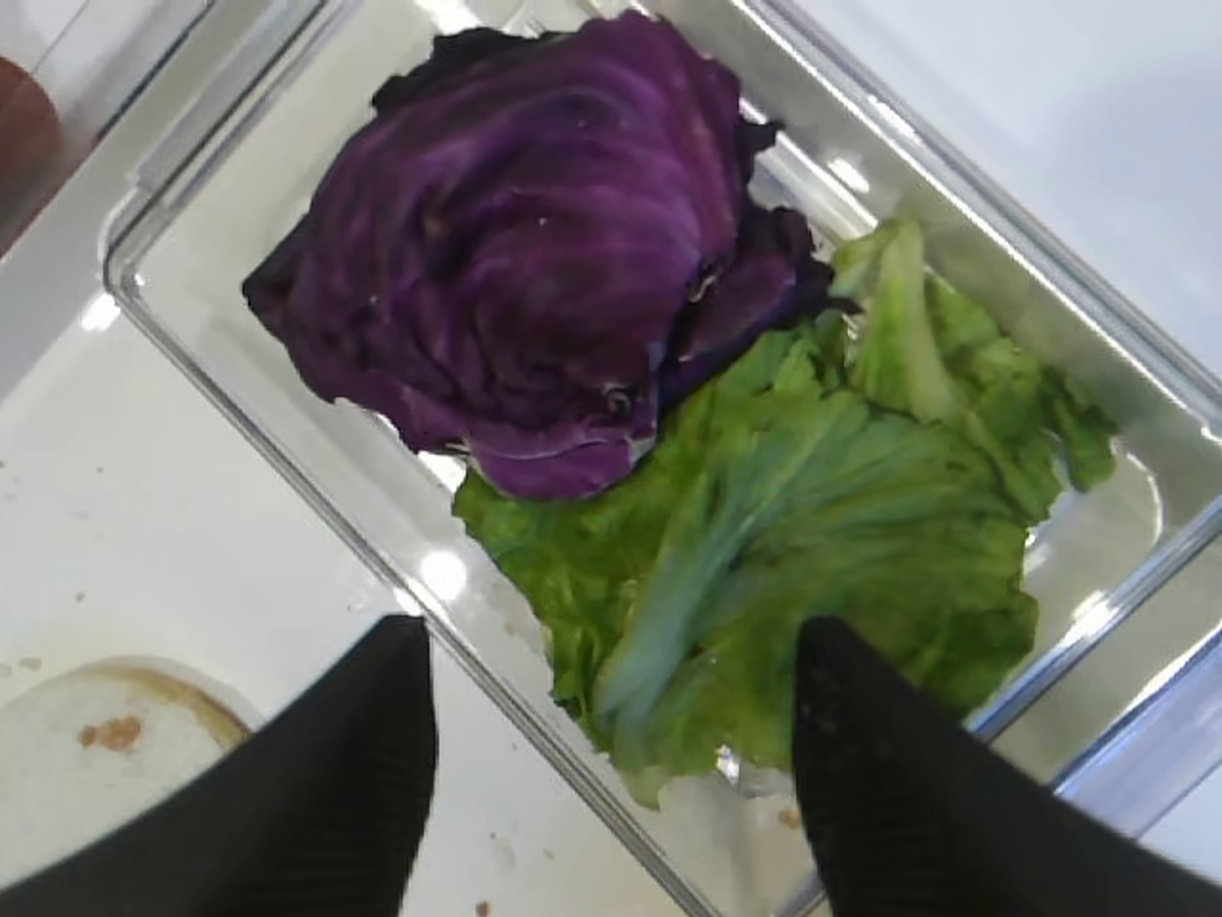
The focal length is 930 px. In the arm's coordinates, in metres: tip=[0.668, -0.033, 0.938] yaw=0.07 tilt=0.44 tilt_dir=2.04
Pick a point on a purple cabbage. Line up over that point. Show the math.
Purple cabbage: at (537, 251)
Where the gripper would land: (676, 600)
Error right in the image ≈ -0.029 m
Error up in the image ≈ 0.071 m
Image right, in the arm's axes = (cos(yaw), sin(yaw)) = (cos(0.07), sin(0.07)) = (0.998, 0.070)
Image up, in the arm's axes = (-sin(yaw), cos(yaw)) = (-0.070, 0.998)
Move = error right · image right + error up · image up = -0.029 · (0.998, 0.070) + 0.071 · (-0.070, 0.998) = (-0.034, 0.069) m
Target = tip + move = (0.668, -0.033) + (-0.034, 0.069) = (0.634, 0.036) m
Distance to move = √((-0.034)² + 0.069²) = 0.077 m
Lined up to begin with (within 0.02 m)? 0.077 ≥ 0.02, so no
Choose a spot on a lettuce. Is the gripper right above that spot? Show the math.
Lettuce: at (802, 537)
Where the gripper would land: (676, 600)
Error right in the image ≈ 0.025 m
Error up in the image ≈ 0.012 m
Image right, in the arm's axes = (cos(yaw), sin(yaw)) = (cos(0.07), sin(0.07)) = (0.998, 0.070)
Image up, in the arm's axes = (-sin(yaw), cos(yaw)) = (-0.070, 0.998)
Move = error right · image right + error up · image up = 0.025 · (0.998, 0.070) + 0.012 · (-0.070, 0.998) = (0.024, 0.014) m
Target = tip + move = (0.668, -0.033) + (0.024, 0.014) = (0.692, -0.019) m
Distance to move = √(0.024² + 0.014²) = 0.028 m
Lined up (within 0.02 m)? 0.028 ≥ 0.02, so no
